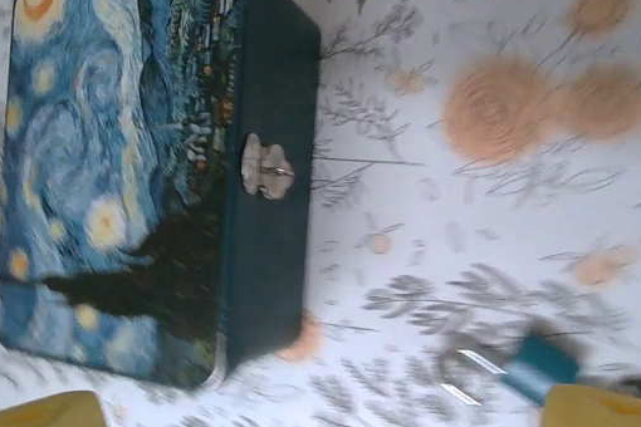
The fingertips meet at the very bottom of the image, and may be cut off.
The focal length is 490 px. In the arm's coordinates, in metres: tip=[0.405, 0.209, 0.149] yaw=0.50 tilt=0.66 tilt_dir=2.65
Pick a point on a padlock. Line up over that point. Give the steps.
Padlock: pixel (538, 366)
Going straight down, the gripper lands at: (441, 326)
Error right in the picture ~ 0.039 m
Error up in the picture ~ -0.014 m
Picture right, in the arm's axes = (cos(yaw), sin(yaw)) = (cos(0.50), sin(0.50)) = (0.878, 0.479)
Picture up, in the arm's axes = (-sin(yaw), cos(yaw)) = (-0.479, 0.878)
Move = error right * picture right + error up * picture up = 0.039 * (0.878, 0.479) + (-0.014) * (-0.479, 0.878) = (0.041, 0.006) m
Goal = tip + move = (0.405, 0.209) + (0.041, 0.006) = (0.446, 0.215) m
Length of the move = sqrt(0.041**2 + 0.006**2) = 0.041 m
Lined up before moving (within 0.02 m)? 0.041 >= 0.02, so no
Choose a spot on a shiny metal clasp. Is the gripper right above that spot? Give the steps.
Shiny metal clasp: pixel (265, 166)
Going straight down, the gripper lands at: (441, 326)
Error right in the picture ~ -0.059 m
Error up in the picture ~ 0.067 m
Picture right, in the arm's axes = (cos(yaw), sin(yaw)) = (cos(0.50), sin(0.50)) = (0.878, 0.479)
Picture up, in the arm's axes = (-sin(yaw), cos(yaw)) = (-0.479, 0.878)
Move = error right * picture right + error up * picture up = -0.059 * (0.878, 0.479) + 0.067 * (-0.479, 0.878) = (-0.084, 0.031) m
Goal = tip + move = (0.405, 0.209) + (-0.084, 0.031) = (0.321, 0.240) m
Length of the move = sqrt((-0.084)**2 + 0.031**2) = 0.090 m
Lined up (within 0.02 m)? 0.090 >= 0.02, so no
